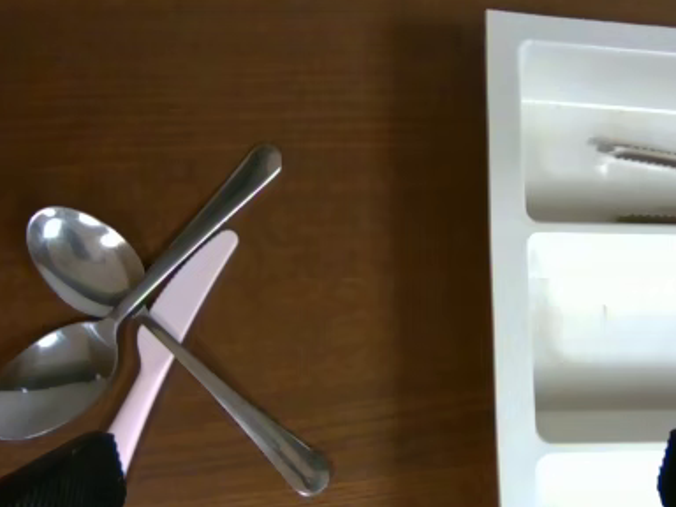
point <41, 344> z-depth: 28.9 centimeters
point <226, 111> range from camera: 32.9 centimeters
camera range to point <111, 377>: 29.0 centimeters
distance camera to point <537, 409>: 29.2 centimeters
